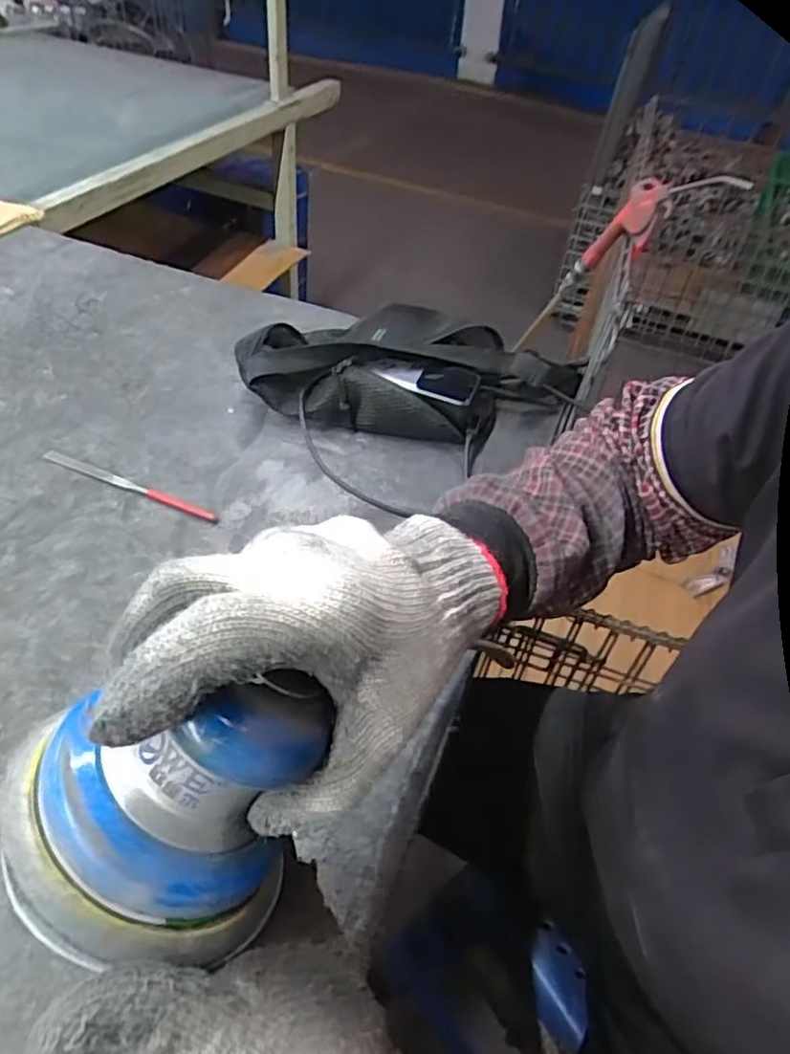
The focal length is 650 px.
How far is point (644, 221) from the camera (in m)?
0.70
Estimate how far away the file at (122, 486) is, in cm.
56.3
